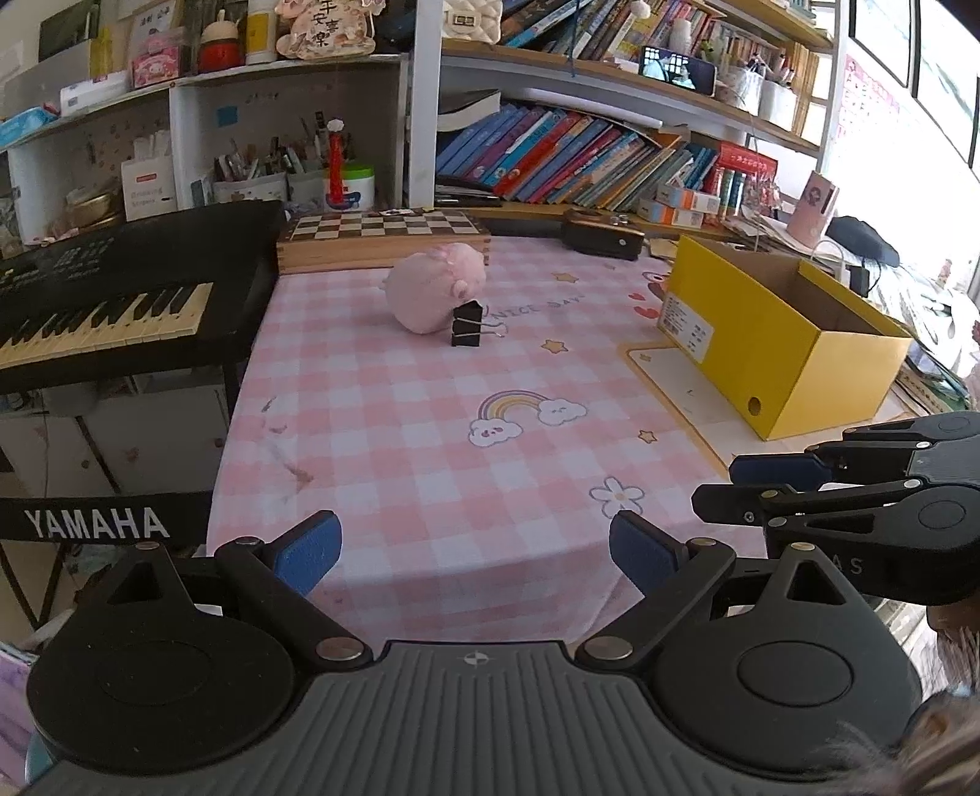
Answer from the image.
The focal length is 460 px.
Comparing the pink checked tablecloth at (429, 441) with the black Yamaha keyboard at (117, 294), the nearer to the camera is the pink checked tablecloth.
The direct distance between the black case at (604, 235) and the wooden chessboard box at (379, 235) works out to 14.2 inches.
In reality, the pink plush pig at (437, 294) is 2.8 inches wide.
